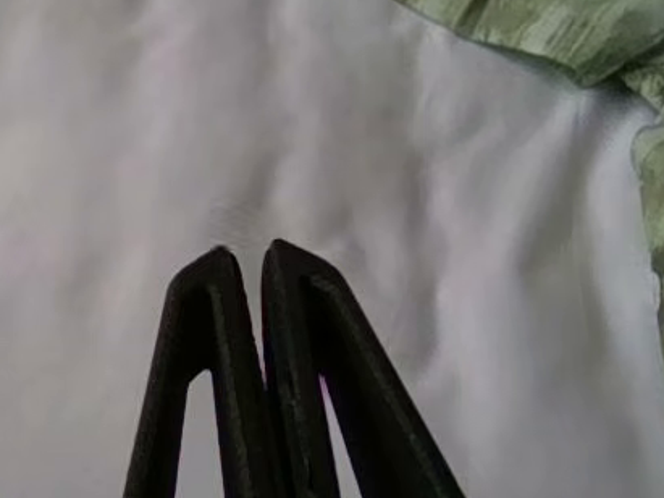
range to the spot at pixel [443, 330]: 406 mm
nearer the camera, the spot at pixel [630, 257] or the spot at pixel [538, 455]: The spot at pixel [538, 455]
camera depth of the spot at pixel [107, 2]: 520 mm
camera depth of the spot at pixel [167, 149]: 450 mm
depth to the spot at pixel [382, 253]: 430 mm
